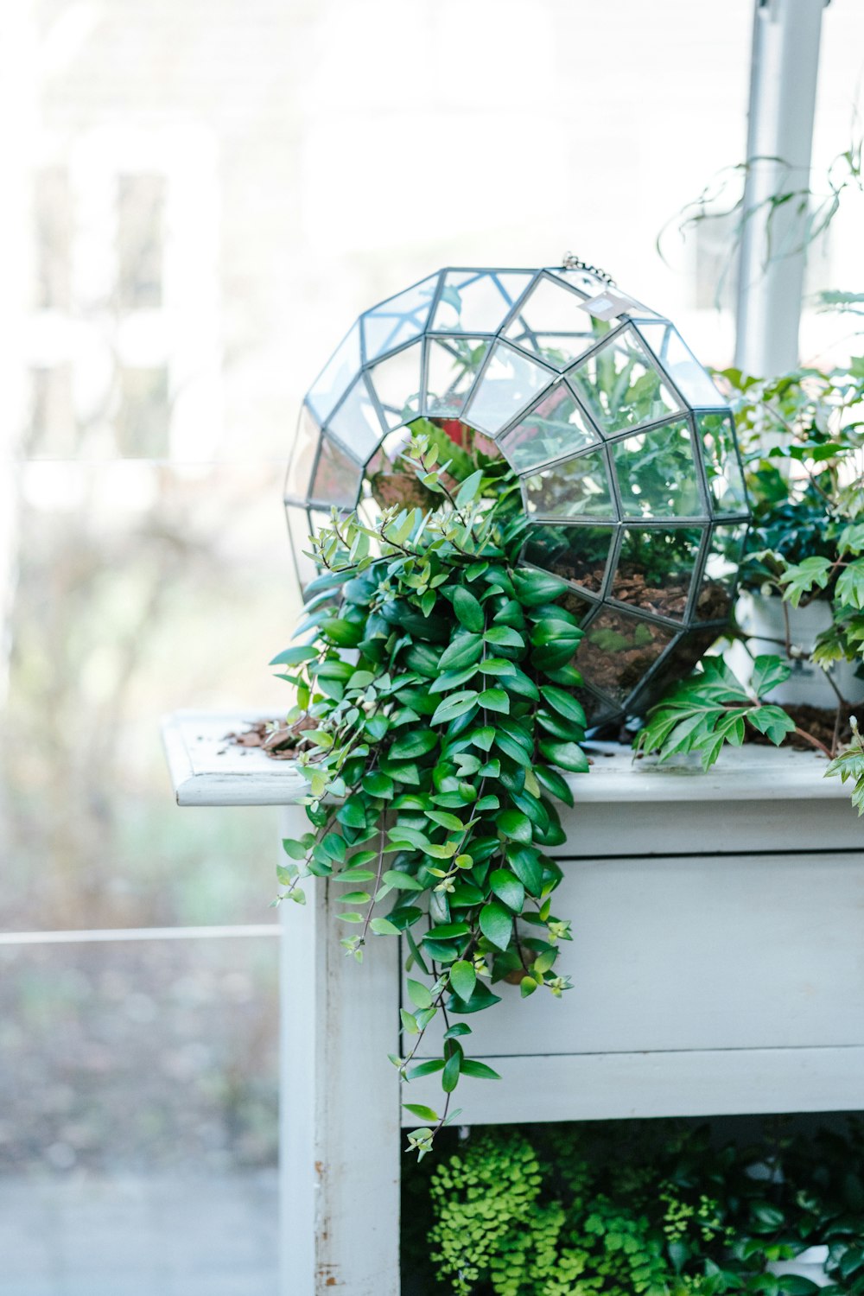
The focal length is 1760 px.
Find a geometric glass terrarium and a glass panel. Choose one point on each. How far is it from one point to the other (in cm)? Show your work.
Geometric glass terrarium: at (561, 442), depth ≈ 99.2 cm
Glass panel: at (622, 385), depth ≈ 101.5 cm
Offset across the image ≈ 5.1 cm
Depth offset = 101.5 - 99.2 = 2.3 cm
Distance = sqrt(offset across the image^2 + depth offset^2) = sqrt(5.1^2 + 2.3^2) = 5.6 cm
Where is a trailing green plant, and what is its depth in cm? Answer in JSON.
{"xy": [441, 752], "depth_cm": 97.0}
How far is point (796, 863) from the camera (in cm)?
105.2
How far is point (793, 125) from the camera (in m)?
1.298
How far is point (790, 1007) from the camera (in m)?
1.054
